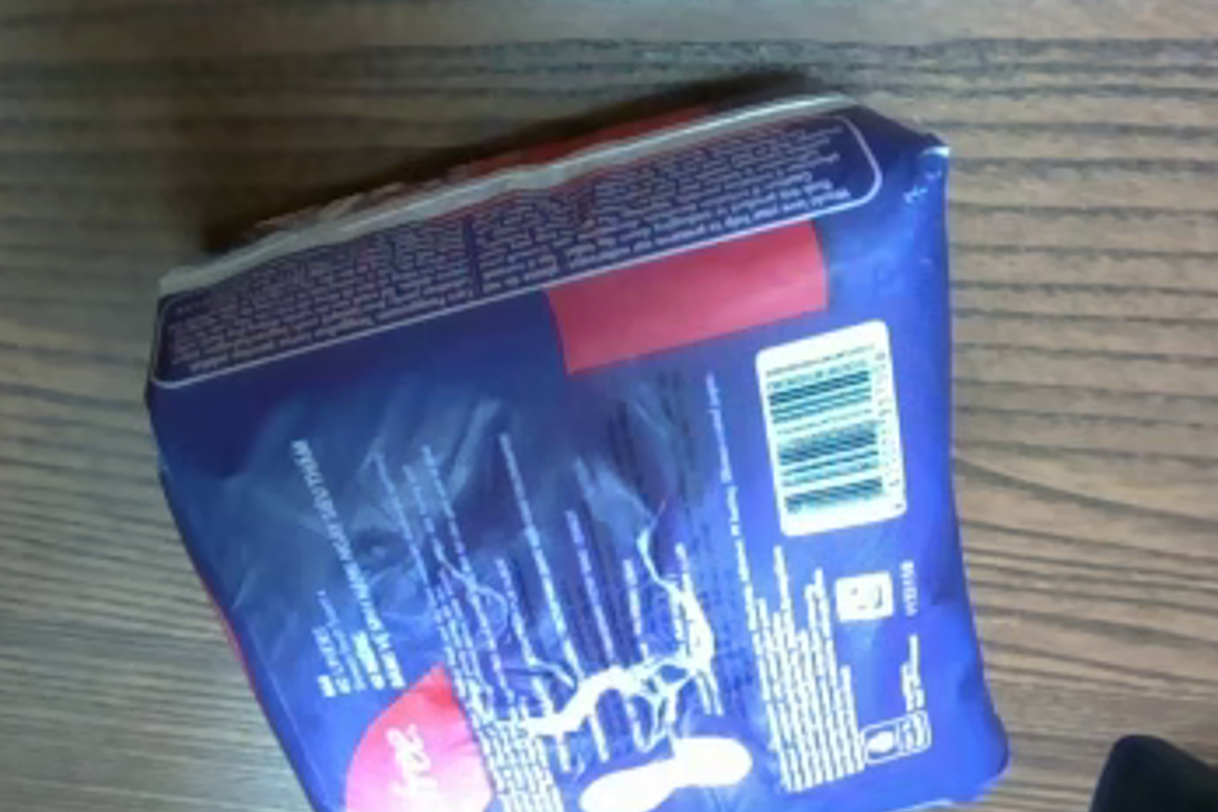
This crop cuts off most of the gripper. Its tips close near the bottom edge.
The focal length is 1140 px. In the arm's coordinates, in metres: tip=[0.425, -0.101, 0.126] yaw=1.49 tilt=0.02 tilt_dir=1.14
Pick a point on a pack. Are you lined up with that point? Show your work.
Pack: pixel (547, 393)
Where the gripper would land: (452, 403)
Error right in the picture ≈ 0.014 m
Error up in the picture ≈ 0.001 m
Picture right, in the arm's axes = (cos(yaw), sin(yaw)) = (cos(1.49), sin(1.49)) = (0.081, 0.997)
Picture up, in the arm's axes = (-sin(yaw), cos(yaw)) = (-0.997, 0.081)
Move = error right * picture right + error up * picture up = 0.014 * (0.081, 0.997) + 0.001 * (-0.997, 0.081) = (0.000, 0.014) m
Goal = tip + move = (0.425, -0.101) + (0.000, 0.014) = (0.425, -0.087) m
Distance to move = sqrt(0.000^2 + 0.014^2) = 0.014 m
Lined up (within 0.02 m)? 0.014 < 0.02, so yes
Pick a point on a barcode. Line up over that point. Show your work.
Barcode: pixel (827, 376)
Where the gripper would land: (452, 403)
Error right in the picture ≈ 0.053 m
Error up in the picture ≈ 0.004 m
Picture right, in the arm's axes = (cos(yaw), sin(yaw)) = (cos(1.49), sin(1.49)) = (0.081, 0.997)
Picture up, in the arm's axes = (-sin(yaw), cos(yaw)) = (-0.997, 0.081)
Move = error right * picture right + error up * picture up = 0.053 * (0.081, 0.997) + 0.004 * (-0.997, 0.081) = (0.000, 0.053) m
Goal = tip + move = (0.425, -0.101) + (0.000, 0.053) = (0.425, -0.048) m
Distance to move = sqrt(0.000^2 + 0.053^2) = 0.053 m
Already lined up (within 0.02 m)? 0.053 >= 0.02, so no
